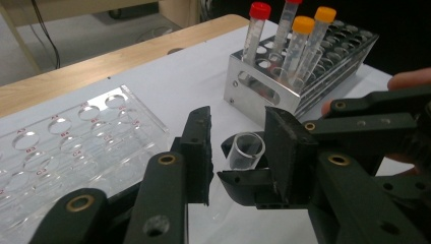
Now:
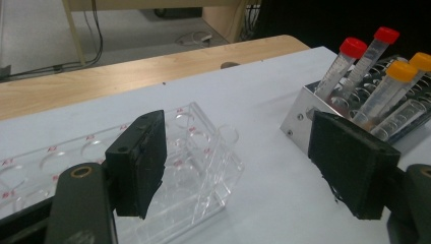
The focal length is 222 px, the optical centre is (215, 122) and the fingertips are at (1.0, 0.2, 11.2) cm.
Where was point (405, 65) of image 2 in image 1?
[304, 19]
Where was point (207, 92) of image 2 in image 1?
[153, 78]
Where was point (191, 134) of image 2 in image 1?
[122, 112]
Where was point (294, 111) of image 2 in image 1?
[229, 79]
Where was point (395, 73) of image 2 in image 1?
[299, 28]
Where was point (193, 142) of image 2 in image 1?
[124, 118]
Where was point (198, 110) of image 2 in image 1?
[129, 91]
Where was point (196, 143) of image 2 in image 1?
[127, 119]
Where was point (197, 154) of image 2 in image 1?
[128, 127]
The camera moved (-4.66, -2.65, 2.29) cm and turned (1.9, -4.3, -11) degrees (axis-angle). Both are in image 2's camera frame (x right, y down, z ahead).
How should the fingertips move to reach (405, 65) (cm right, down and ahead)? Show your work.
Match in image 1: (304, 19)
Lens distortion: small
Without the rotation = (304, 19) rotated by (-1.9, 4.3, 11) degrees = (341, 45)
Shift in x = 341 - 405 = -64 px
Pixels from centre = 341 - 215 = 126 px
Depth = (focal length * move right - pixels from centre * move ahead) / shift = (222 * (-4.66) - 126 * 2.29) / (-64) = (-1034.52 - 288.54) / (-64) = -1323.06 / (-64) = 20.7 cm
Right of the camera: about 18.0 cm
Down from the camera: about -5.3 cm
From the fingertips = (right, down, depth) - fingertips = (18.0, -5.3, 20.7) - (1.0, 0.2, 11.2) = (17.0, -5.5, 9.5) cm
Between the fingers? no
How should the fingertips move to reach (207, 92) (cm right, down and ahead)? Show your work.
Match in image 1: (153, 78)
Lens distortion: small
Without the rotation = (153, 78) rotated by (-1.9, 4.3, 11) degrees = (179, 77)
Shift in x = 179 - 207 = -28 px
Pixels from centre = 179 - 215 = -36 px
Depth = (focal length * move right - pixels from centre * move ahead) / shift = (222 * (-4.66) - (-36) * 2.29) / (-28) = (-1034.52 - (-82.44)) / (-28) = -952.08 / (-28) = 34.0 cm
Right of the camera = (x - centre x) * depth / focal length = (207 - 215) * 34.0 / 222 = -1.2 cm
Down from the camera = (y - centre y) * depth / focal length = (92 - 122) * 34.0 / 222 = -4.6 cm
From the fingertips = (right, down, depth) - fingertips = (-1.2, -4.6, 34.0) - (1.0, 0.2, 11.2) = (-2.2, -4.8, 22.8) cm
Between the fingers? no
